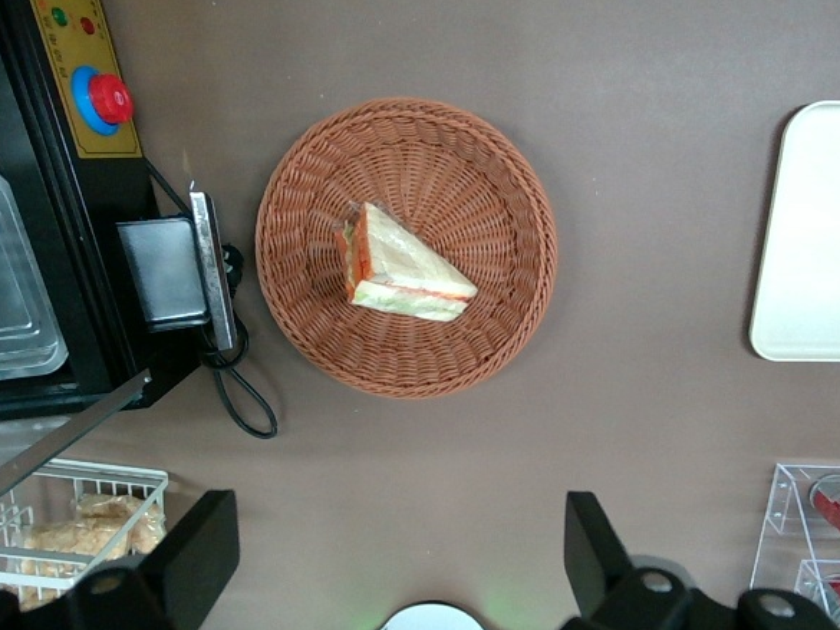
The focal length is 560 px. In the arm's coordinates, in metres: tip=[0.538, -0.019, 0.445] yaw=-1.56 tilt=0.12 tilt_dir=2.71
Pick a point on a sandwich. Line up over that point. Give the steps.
Sandwich: at (394, 276)
Going straight down, the gripper lands at: (453, 260)
Gap right in the picture ≈ -0.048 m
Gap up in the picture ≈ 0.003 m
Picture right, in the arm's axes = (cos(yaw), sin(yaw)) = (cos(-1.56), sin(-1.56)) = (0.011, -1.000)
Picture up, in the arm's axes = (-sin(yaw), cos(yaw)) = (1.000, 0.011)
Move = gap right × picture right + gap up × picture up = -0.048 × (0.011, -1.000) + 0.003 × (1.000, 0.011) = (0.002, 0.048) m
Goal = tip + move = (0.538, -0.019) + (0.002, 0.048) = (0.540, 0.029) m
Length of the move = √(0.002² + 0.048²) = 0.048 m
Lined up before the move (within 0.02 m)? 0.048 ≥ 0.02, so no
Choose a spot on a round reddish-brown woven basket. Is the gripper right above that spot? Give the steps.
Round reddish-brown woven basket: at (420, 158)
Going straight down, the gripper lands at: (453, 260)
Gap right in the picture ≈ -0.033 m
Gap up in the picture ≈ 0.101 m
Picture right, in the arm's axes = (cos(yaw), sin(yaw)) = (cos(-1.56), sin(-1.56)) = (0.011, -1.000)
Picture up, in the arm's axes = (-sin(yaw), cos(yaw)) = (1.000, 0.011)
Move = gap right × picture right + gap up × picture up = -0.033 × (0.011, -1.000) + 0.101 × (1.000, 0.011) = (0.101, 0.034) m
Goal = tip + move = (0.538, -0.019) + (0.101, 0.034) = (0.639, 0.015) m
Length of the move = √(0.101² + 0.034²) = 0.107 m
Lined up (within 0.02 m)? 0.107 ≥ 0.02, so no
